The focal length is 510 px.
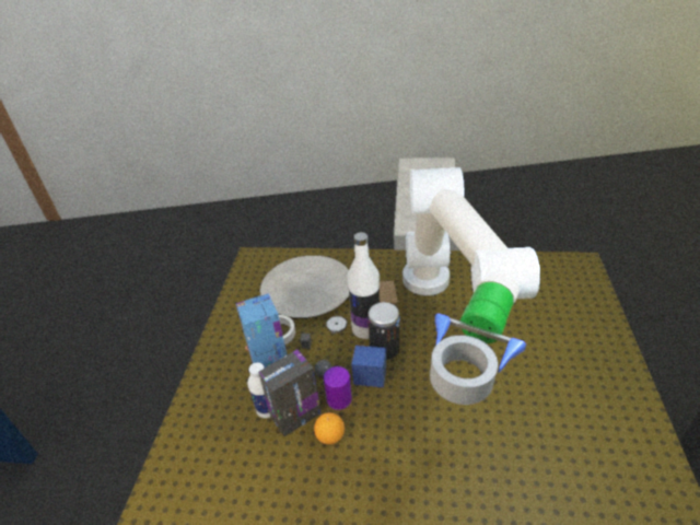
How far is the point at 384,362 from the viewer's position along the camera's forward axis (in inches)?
46.87

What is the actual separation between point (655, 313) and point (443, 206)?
1.97 metres

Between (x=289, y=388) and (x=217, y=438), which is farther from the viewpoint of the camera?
(x=217, y=438)

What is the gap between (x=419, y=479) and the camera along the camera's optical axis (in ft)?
3.36

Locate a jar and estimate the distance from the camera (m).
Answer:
(384, 328), 1.194 m

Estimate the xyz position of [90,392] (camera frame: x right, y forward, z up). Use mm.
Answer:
(-1206, 2375, -602)

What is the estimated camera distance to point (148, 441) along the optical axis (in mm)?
2153

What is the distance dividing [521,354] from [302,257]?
0.69 meters

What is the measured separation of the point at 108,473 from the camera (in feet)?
6.73

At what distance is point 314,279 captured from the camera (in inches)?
59.76

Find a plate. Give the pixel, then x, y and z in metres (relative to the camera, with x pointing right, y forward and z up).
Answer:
[306, 286], at (-0.126, 1.497, -0.069)

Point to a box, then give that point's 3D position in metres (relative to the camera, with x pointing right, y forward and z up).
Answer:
[290, 392], at (-0.123, 1.052, -0.267)

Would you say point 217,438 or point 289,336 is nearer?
point 217,438

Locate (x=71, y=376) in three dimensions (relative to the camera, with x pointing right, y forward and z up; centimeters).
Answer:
(-133.6, 245.4, -54.8)

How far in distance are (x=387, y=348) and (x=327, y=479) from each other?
1.098 ft

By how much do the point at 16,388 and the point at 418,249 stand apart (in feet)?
7.03

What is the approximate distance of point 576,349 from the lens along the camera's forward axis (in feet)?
4.12

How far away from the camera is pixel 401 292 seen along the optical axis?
4.774ft

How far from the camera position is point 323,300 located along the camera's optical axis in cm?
144.5

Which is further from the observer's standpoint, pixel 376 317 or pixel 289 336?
pixel 289 336
